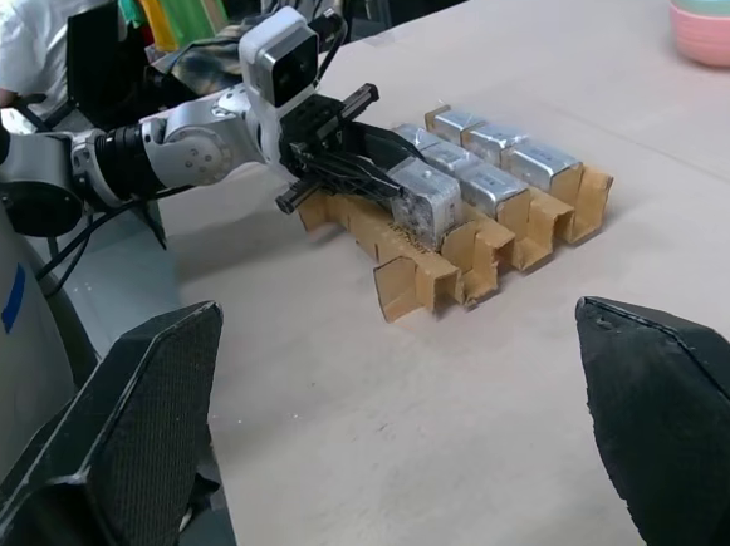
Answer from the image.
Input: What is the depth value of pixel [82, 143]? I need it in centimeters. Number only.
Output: 40.0
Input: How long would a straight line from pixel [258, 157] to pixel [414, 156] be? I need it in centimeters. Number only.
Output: 14.3
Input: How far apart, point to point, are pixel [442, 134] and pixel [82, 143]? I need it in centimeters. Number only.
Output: 29.7
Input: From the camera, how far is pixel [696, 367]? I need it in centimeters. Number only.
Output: 6.7
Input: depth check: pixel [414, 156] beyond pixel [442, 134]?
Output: Nope
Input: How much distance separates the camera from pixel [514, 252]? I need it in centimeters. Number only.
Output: 30.9
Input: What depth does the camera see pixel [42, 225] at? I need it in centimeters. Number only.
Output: 37.9
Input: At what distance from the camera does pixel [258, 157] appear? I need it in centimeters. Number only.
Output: 40.1
